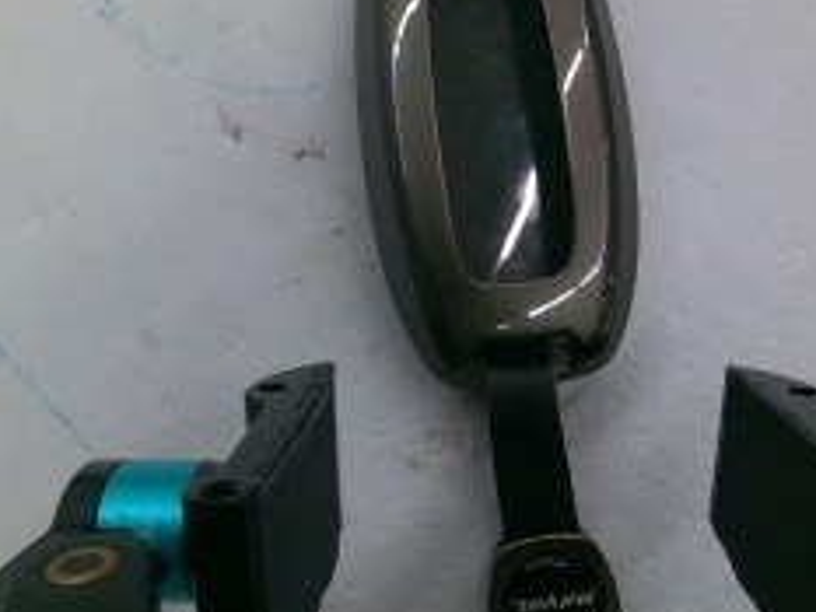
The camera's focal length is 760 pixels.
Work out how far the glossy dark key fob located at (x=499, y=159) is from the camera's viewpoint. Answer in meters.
Close to 0.11 meters.
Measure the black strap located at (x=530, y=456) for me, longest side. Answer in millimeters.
Approximately 29 millimeters.
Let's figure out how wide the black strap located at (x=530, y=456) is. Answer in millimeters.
Looks like 11 millimeters.
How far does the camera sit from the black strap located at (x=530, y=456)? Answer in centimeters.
The depth is 12 centimeters.
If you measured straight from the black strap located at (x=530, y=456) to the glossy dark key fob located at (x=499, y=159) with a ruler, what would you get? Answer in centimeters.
Approximately 5 centimeters.
